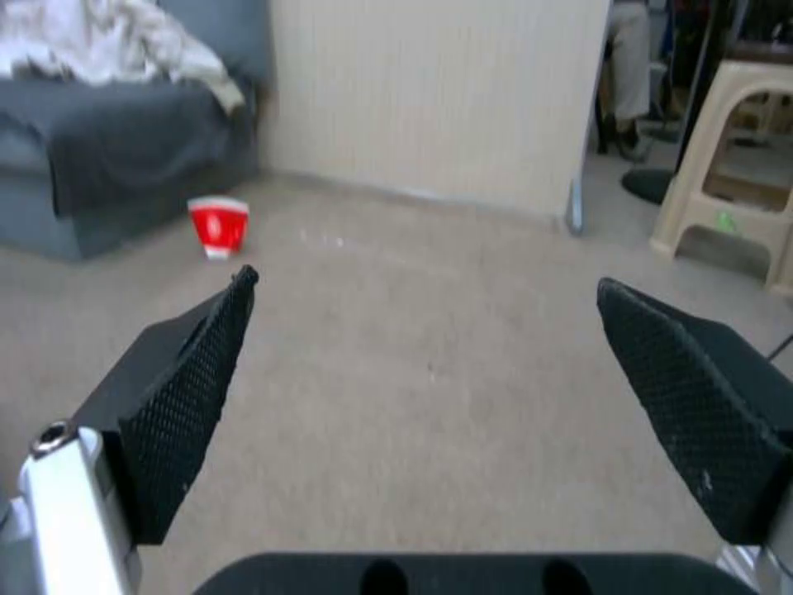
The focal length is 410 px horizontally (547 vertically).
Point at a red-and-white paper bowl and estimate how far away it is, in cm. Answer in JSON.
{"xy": [219, 216], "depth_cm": 99.7}
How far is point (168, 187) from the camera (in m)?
1.140
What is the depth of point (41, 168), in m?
0.850
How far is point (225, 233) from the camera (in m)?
1.006
